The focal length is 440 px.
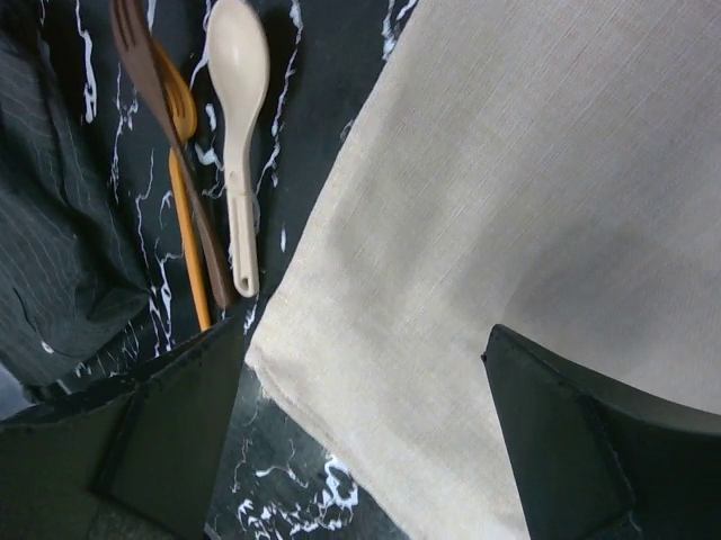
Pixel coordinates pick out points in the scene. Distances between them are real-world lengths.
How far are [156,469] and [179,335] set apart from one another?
22.1cm

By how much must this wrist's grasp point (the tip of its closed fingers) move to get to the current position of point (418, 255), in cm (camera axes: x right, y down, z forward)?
(2.2, -2.7, 1.8)

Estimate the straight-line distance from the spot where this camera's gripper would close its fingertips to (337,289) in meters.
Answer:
0.051

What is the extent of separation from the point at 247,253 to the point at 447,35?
13.2 centimetres

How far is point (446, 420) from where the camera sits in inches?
7.26

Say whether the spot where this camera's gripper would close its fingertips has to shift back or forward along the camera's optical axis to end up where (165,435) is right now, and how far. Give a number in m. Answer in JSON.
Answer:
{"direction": "back", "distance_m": 0.057}

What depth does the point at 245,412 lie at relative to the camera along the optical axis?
27.6 cm

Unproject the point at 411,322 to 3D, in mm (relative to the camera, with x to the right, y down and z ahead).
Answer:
(19, 19, 179)

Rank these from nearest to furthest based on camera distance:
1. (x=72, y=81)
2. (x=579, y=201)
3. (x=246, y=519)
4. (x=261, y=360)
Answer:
(x=579, y=201) < (x=261, y=360) < (x=72, y=81) < (x=246, y=519)

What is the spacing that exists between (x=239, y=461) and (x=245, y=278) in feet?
0.481

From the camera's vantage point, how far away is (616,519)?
7.2cm

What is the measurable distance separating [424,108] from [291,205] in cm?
7.7

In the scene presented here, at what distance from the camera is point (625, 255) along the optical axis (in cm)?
12.7

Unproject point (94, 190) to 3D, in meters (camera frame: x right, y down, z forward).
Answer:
(-0.172, -0.054, 0.278)

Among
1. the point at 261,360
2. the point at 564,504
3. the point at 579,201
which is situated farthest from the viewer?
the point at 261,360

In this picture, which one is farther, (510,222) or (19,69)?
(19,69)

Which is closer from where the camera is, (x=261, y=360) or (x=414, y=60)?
(x=414, y=60)

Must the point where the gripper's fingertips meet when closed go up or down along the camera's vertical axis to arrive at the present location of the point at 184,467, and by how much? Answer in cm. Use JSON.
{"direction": "down", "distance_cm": 2.5}

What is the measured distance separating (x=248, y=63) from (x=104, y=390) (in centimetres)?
13.7

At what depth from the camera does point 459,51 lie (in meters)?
0.136

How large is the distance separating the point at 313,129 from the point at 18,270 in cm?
27.8

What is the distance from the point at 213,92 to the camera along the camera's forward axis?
204mm

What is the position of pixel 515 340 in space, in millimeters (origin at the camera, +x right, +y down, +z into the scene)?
(42, 18, 123)

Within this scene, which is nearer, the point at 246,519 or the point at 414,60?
the point at 414,60

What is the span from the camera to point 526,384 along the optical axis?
11.0cm

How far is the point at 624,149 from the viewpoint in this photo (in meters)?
0.119

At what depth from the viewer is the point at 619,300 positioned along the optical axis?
0.433ft
